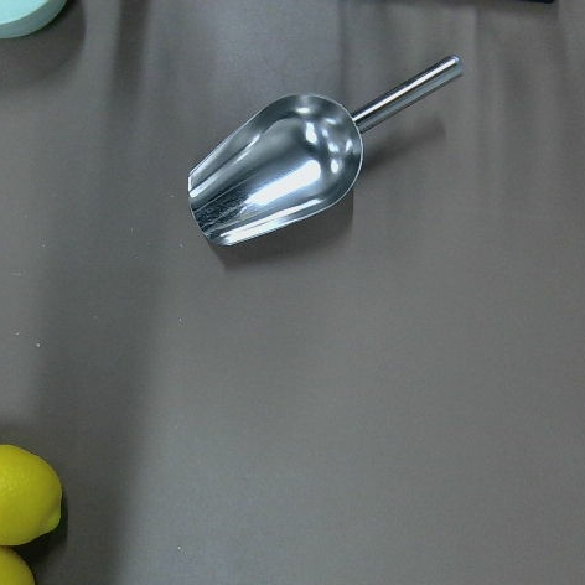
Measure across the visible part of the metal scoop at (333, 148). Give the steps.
Real size ≈ 8.1 cm
Edge pixels: (298, 96), (354, 179)
Size in the image = √((354 − 298)² + (179 − 96)²) = 100 px
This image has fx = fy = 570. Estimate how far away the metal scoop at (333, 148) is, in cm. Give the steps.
Distance from the camera = focal length × real size / size in the image = 570 × 8.1 / 100 = 46.2 cm
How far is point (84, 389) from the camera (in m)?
0.468
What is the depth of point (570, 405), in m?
0.468
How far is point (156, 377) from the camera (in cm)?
46.9
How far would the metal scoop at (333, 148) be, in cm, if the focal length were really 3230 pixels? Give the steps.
Distance from the camera = focal length × real size / size in the image = 3230 × 8.1 / 100 = 261.6 cm
